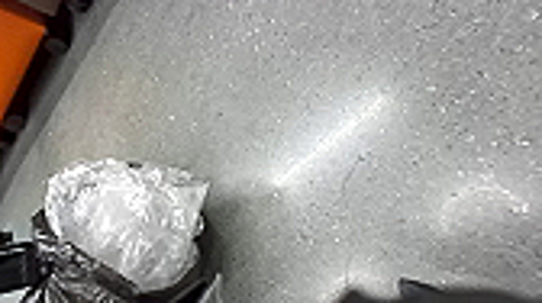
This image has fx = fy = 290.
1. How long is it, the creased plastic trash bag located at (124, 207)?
Approx. 6.4 inches
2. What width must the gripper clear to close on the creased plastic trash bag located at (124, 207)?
Approx. 4.4 inches
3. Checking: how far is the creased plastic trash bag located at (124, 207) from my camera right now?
Approx. 12.5 inches
